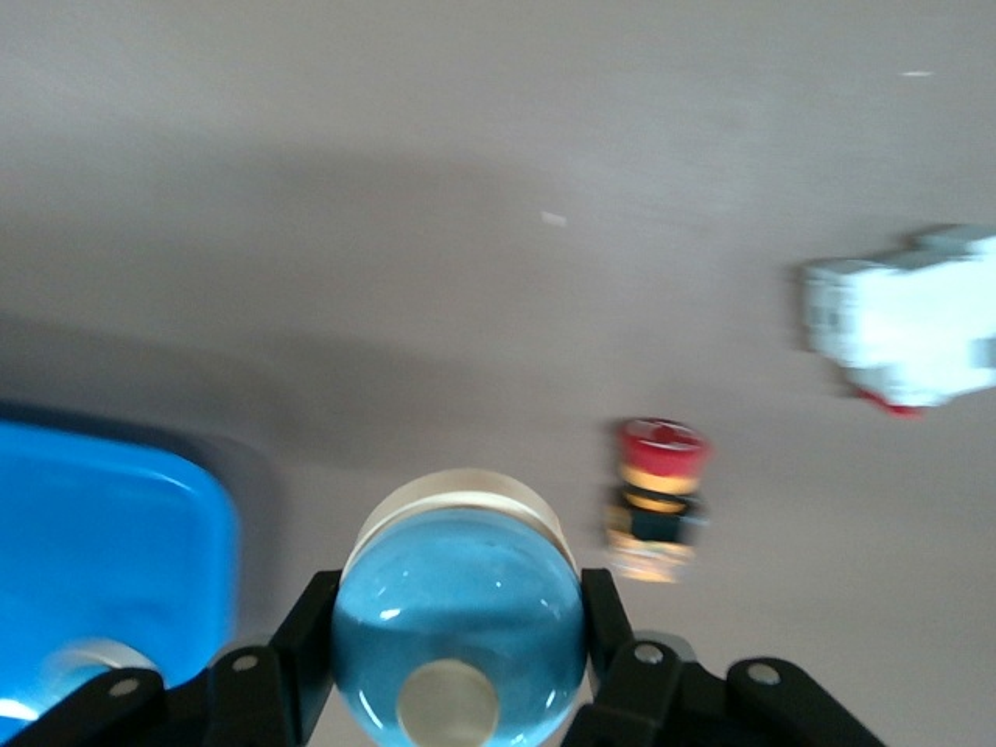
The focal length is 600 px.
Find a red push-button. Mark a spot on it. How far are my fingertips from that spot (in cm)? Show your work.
Where the fingertips would meet: at (461, 595), depth ≈ 16.4 cm
Red push-button: at (662, 498), depth ≈ 29.2 cm
Ahead = object depth - fingertip depth = 29.2 - 16.4 = 12.8 cm
Right of the fingertips ≈ 8.9 cm
Down from the fingertips ≈ 0.0 cm
Straight-line distance = √(ahead² + right² + down²) = √(12.8² + 8.9² + 0.0²) = 15.6 cm
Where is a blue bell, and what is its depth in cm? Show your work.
Position in the image: (459, 624)
Opposite edges: (335, 607), (582, 607)
Span in pixels = 582 - 335 = 247 px
Actual span ≈ 5.4 cm
Distance = focal length · actual span / span in pixels = 600 · 5.4 / 247 = 13.1 cm
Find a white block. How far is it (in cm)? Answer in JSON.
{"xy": [903, 330], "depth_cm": 25.8}
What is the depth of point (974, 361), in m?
0.263
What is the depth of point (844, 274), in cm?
25.8
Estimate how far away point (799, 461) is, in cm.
31.5
